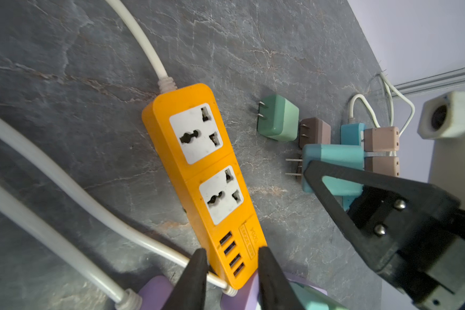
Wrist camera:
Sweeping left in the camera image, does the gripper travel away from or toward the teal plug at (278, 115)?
away from
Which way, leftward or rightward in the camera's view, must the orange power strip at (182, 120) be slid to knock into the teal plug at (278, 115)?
rightward
